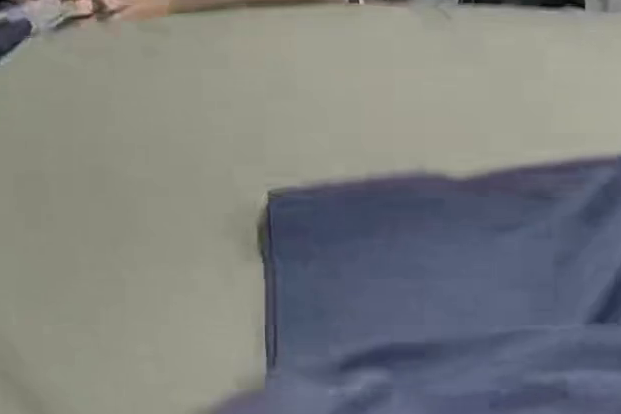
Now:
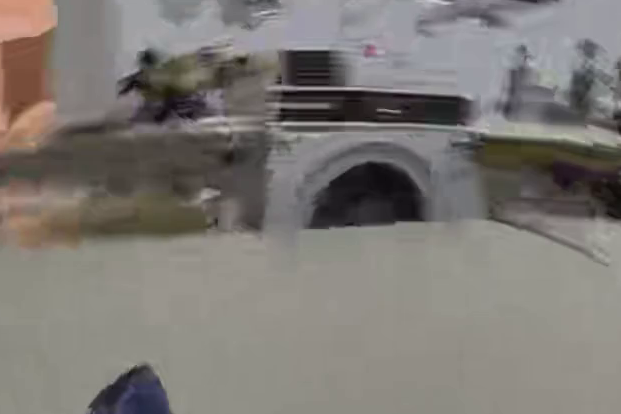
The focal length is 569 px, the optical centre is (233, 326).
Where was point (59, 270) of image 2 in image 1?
[187, 39]
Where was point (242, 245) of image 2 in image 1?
[391, 14]
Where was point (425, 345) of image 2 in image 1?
[619, 124]
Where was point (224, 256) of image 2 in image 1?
[372, 24]
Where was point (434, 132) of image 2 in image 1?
out of view
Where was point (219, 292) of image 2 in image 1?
[375, 55]
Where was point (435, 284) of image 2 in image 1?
[614, 67]
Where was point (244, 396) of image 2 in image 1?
[429, 154]
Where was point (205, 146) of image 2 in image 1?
out of view
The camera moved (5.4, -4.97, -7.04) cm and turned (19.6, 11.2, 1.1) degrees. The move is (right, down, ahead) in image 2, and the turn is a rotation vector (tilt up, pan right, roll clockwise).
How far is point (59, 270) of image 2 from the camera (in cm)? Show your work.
Match in image 1: (187, 39)
Lens distortion: too large to triangulate
Estimated depth ≈ 92.7 cm
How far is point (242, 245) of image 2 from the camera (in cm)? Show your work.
Match in image 1: (391, 14)
Lens distortion: too large to triangulate
Estimated depth ≈ 102.7 cm
